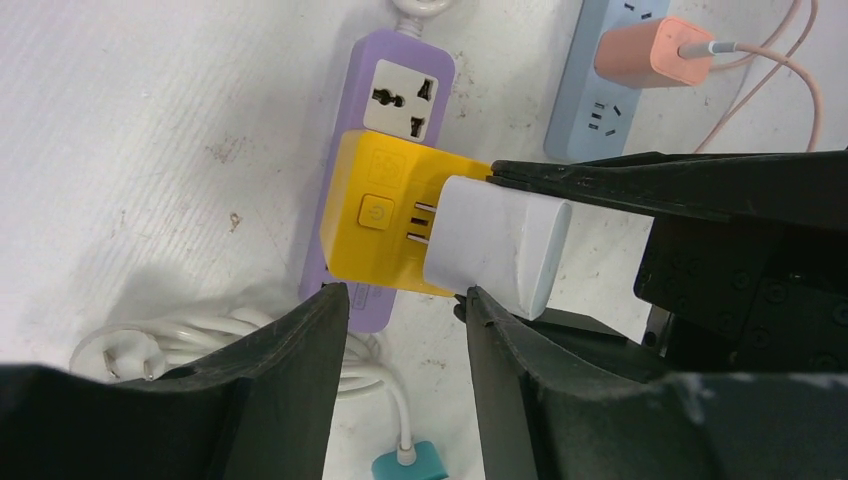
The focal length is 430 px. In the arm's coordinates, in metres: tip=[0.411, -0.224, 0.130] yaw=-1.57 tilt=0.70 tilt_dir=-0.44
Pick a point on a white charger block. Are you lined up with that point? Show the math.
White charger block: at (499, 232)
Spot straight below the gripper: (387, 271)
Error right in the image ~ 0.030 m
Error up in the image ~ 0.022 m
Image right, in the arm's axes = (cos(yaw), sin(yaw)) = (cos(-1.57), sin(-1.57)) = (0.001, -1.000)
Image up, in the arm's axes = (-sin(yaw), cos(yaw)) = (1.000, 0.001)
Move = error right * image right + error up * image up = 0.030 * (0.001, -1.000) + 0.022 * (1.000, 0.001) = (0.022, -0.030) m
New position = tip + move = (0.411, -0.224) + (0.022, -0.030) = (0.433, -0.254) m
Distance to move = sqrt(0.022**2 + (-0.030)**2) = 0.037 m
Lined up (within 0.02 m)? 0.037 >= 0.02, so no
